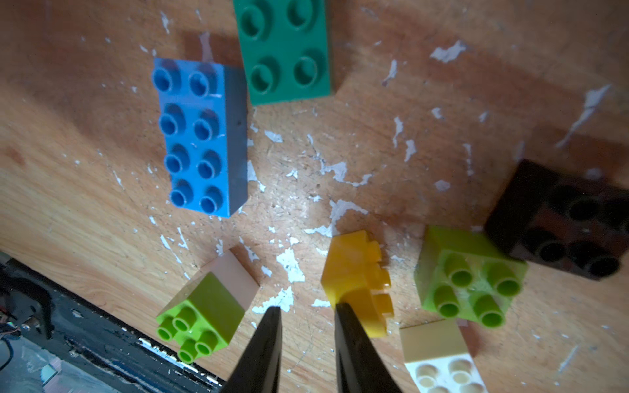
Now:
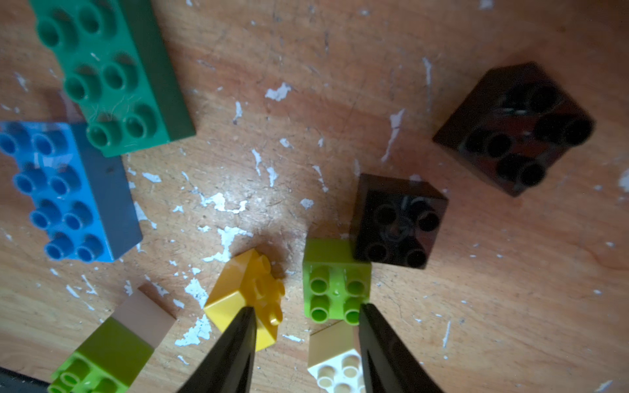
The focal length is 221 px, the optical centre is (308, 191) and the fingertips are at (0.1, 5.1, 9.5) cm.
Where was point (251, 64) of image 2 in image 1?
[424, 15]
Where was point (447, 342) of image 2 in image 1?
[565, 367]
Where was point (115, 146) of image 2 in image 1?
[271, 92]
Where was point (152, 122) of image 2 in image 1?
[319, 69]
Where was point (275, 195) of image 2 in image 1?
[406, 172]
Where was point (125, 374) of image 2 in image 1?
[224, 330]
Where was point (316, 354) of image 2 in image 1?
[415, 350]
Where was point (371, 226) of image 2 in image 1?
[556, 221]
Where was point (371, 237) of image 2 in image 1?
[552, 233]
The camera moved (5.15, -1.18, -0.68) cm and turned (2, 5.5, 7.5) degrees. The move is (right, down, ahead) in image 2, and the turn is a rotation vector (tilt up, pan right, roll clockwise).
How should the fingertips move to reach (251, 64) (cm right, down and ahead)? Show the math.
Match in image 1: (424, 15)
Lens distortion: small
Corrected for the turn = (424, 15) rotated by (-2, -5.5, -7.5) degrees = (374, 22)
Disparity in x = 374 - 251 = 123 px
Pixels from centre = 374 - 308 = 66 px
Depth = (focal length · move right - pixels from centre · move ahead) / disparity = (221 · 5.15 - 66 · (-0.68)) / 123 = (1138.15 - (-44.88)) / 123 = 1183.03 / 123 = 9.6 cm
Right of the camera ≈ -2.5 cm
Down from the camera ≈ -5.2 cm
From the fingertips = (right, down, depth) - fingertips = (-2.5, -5.2, 9.6) - (0.1, 5.1, 9.5) = (-2.6, -10.3, 0.1) cm
Would closing now pinch that exact spot? no
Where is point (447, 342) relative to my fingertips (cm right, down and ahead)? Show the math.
Match in image 1: (565, 367)
Lens distortion: small
Corrected for the turn = (565, 367) rotated by (-2, -5.5, -7.5) degrees = (544, 330)
Disparity in x = 544 - 447 = 97 px
Pixels from centre = 544 - 308 = 236 px
Depth = (focal length · move right - pixels from centre · move ahead) / disparity = (221 · 5.15 - 236 · (-0.68)) / 97 = (1138.15 - (-160.48)) / 97 = 1298.63 / 97 = 13.4 cm
Right of the camera ≈ 8.5 cm
Down from the camera ≈ 8.6 cm
From the fingertips = (right, down, depth) - fingertips = (8.5, 8.6, 13.4) - (0.1, 5.1, 9.5) = (8.4, 3.5, 3.9) cm
Would closing now pinch that exact spot? no
